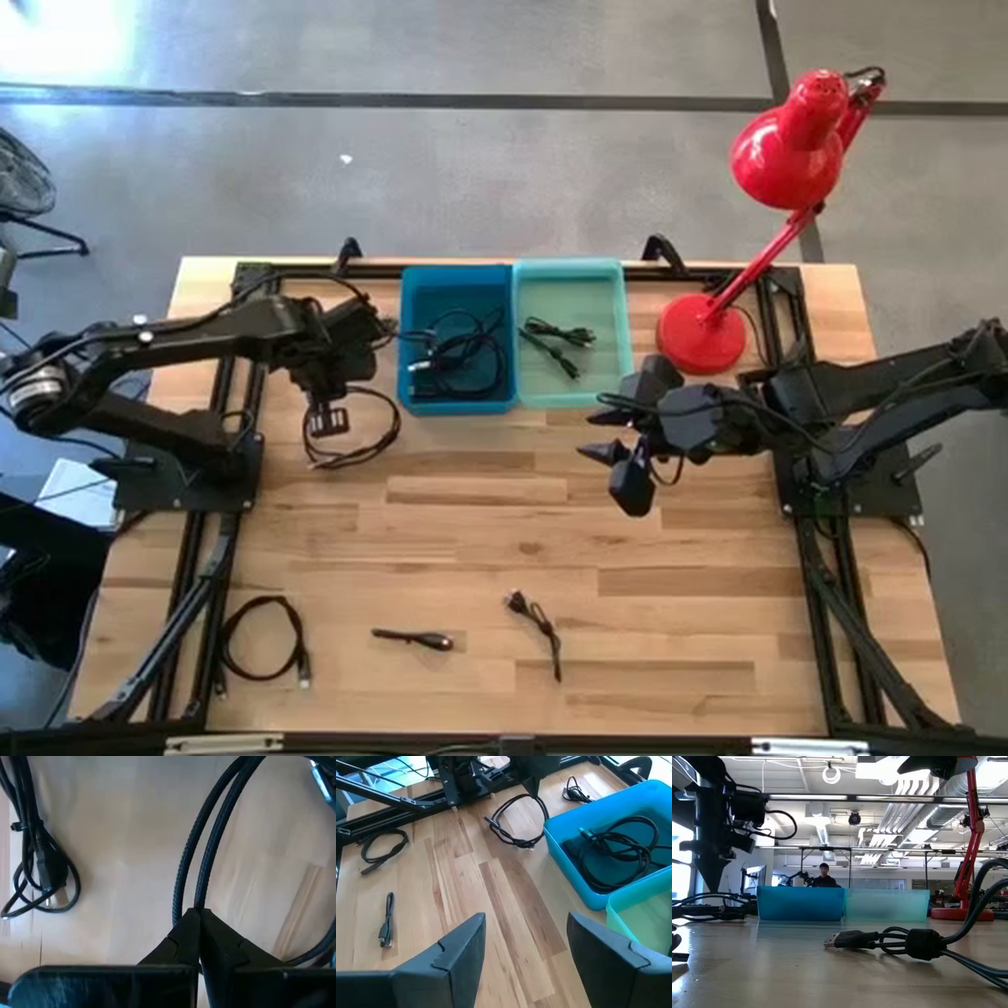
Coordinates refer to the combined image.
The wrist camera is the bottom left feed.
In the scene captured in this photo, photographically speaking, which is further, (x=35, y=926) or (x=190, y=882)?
(x=35, y=926)

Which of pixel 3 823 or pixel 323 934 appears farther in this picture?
pixel 3 823

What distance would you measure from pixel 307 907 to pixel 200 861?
8.4 centimetres

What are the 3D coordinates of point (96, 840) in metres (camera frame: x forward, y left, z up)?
(0.171, 0.053, 0.031)

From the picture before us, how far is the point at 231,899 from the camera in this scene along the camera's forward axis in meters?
0.16

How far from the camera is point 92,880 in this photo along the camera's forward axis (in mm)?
181

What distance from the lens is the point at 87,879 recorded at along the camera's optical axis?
181mm

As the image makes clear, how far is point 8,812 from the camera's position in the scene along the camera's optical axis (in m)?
0.18

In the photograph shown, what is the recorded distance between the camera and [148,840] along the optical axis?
6.45 inches

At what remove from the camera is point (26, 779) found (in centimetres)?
16.1

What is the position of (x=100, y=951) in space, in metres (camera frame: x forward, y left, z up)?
(0.197, 0.057, -0.060)

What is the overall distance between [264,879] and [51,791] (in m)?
0.17

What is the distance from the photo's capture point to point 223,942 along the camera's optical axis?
0.234 ft

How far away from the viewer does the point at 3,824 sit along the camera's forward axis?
0.18 m

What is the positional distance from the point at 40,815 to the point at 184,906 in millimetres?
128

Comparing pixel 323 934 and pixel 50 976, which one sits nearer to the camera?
pixel 50 976

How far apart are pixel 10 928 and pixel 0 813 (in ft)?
0.33
